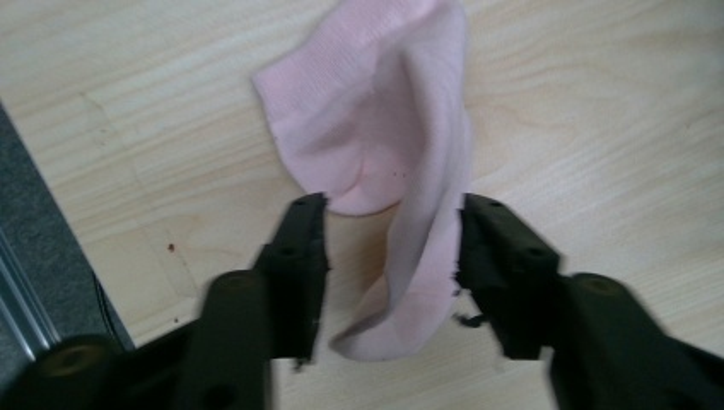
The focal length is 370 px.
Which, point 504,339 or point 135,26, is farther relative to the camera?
point 135,26

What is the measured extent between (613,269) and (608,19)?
10.3 centimetres

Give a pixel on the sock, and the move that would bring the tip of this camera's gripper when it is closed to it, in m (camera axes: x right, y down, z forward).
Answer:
(385, 146), offset (0.000, -0.031, 0.035)

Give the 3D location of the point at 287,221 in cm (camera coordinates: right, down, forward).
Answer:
(-1.8, 0.4, 9.1)

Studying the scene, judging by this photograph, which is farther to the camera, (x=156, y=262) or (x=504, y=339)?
(x=156, y=262)

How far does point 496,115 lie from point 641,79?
6.0cm

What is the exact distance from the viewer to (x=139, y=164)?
0.15m

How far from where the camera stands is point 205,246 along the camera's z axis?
0.15 m

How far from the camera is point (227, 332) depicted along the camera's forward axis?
59 millimetres

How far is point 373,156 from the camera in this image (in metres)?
0.15

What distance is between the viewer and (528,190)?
15.4 cm

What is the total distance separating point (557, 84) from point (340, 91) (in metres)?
0.09

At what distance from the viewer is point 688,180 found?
0.16 m

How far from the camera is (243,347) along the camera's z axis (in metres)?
0.06

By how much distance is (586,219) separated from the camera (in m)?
0.16

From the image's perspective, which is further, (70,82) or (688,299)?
(688,299)

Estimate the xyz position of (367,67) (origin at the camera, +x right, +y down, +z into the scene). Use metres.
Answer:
(0.002, -0.053, 0.144)
